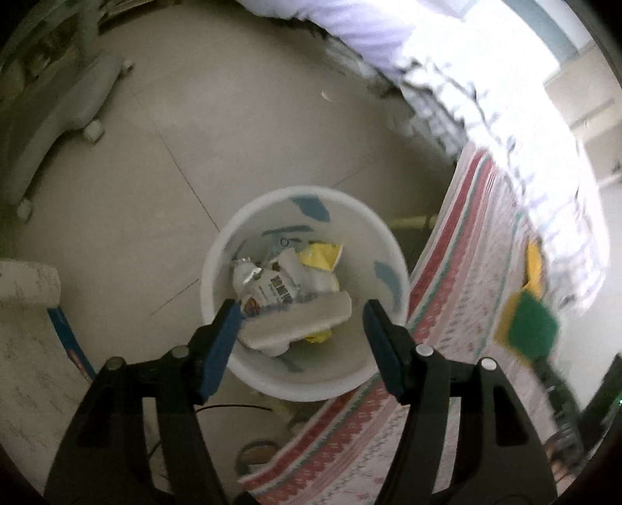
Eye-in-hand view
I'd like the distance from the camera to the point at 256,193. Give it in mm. Approximately 511 millimeters.
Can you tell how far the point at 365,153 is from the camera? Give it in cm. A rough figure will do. It's 62 centimeters away.
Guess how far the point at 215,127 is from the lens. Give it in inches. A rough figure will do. 20 inches, roughly.
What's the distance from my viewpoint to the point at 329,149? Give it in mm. Its depth is about 590 millimeters.
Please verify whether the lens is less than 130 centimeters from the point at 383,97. Yes.
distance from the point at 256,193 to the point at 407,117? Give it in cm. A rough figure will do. About 64 centimeters, straight-line.
